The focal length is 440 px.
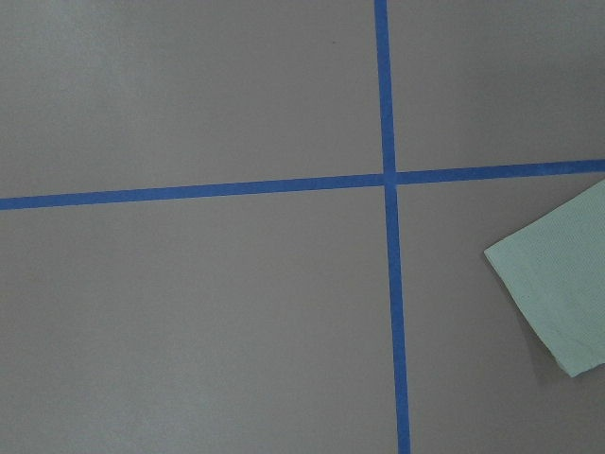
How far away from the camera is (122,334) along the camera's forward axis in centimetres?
37.9

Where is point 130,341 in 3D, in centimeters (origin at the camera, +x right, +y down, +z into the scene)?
(-14.8, 9.7, 37.9)

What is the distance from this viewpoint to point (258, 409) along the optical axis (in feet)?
1.22

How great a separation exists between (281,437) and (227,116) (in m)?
0.27

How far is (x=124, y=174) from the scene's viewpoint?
374mm

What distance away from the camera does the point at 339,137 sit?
0.36m

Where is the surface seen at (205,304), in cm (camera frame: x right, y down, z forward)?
(-8.2, 6.3, 37.2)

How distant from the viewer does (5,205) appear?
1.251 ft

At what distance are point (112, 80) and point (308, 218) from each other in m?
0.20

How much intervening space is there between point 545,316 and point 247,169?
268 mm

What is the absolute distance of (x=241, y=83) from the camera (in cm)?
36.3

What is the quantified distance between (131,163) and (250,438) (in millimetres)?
255

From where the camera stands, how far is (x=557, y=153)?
0.35 metres

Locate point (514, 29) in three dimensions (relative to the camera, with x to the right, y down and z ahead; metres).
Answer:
(0.167, -0.157, 0.345)

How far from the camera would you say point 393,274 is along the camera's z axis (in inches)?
14.15

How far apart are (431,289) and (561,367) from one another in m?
0.12

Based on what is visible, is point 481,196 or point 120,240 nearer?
point 481,196

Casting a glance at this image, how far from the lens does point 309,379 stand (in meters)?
0.37

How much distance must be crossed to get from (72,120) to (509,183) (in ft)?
1.20
